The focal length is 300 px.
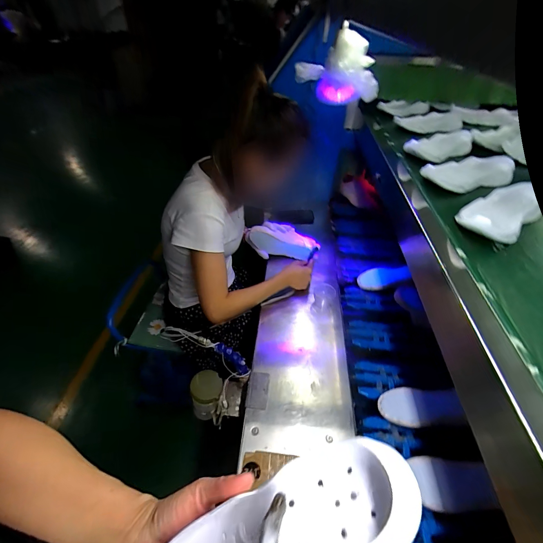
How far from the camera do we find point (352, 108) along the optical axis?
1.041 meters

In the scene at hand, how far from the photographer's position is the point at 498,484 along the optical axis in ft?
1.888

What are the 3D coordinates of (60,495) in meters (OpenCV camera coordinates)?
(-0.192, 0.204, 0.270)

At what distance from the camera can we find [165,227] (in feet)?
2.543

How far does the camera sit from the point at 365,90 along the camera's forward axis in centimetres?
63.7

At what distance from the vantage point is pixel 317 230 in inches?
50.08

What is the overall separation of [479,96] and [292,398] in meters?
1.203

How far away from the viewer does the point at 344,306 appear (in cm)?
90.9

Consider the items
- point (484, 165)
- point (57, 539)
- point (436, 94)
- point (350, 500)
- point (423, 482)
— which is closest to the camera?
point (350, 500)

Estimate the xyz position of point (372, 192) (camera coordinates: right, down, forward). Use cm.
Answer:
(46.7, -36.7, 137.7)

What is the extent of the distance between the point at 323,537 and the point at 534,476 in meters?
0.601

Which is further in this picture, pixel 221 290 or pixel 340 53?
pixel 221 290

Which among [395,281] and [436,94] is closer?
[395,281]

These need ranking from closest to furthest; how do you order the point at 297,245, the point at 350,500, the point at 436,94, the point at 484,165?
the point at 350,500 → the point at 484,165 → the point at 297,245 → the point at 436,94

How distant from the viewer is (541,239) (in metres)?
0.503

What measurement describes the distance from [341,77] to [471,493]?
0.816m

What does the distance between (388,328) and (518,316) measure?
494 millimetres

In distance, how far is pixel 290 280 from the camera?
0.857 metres

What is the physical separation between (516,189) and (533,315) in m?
0.325

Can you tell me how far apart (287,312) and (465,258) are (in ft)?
1.645

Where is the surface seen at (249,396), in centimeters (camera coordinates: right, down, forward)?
(-4.8, 27.2, 64.7)

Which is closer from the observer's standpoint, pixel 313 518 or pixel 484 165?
pixel 313 518

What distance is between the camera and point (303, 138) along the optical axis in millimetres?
802
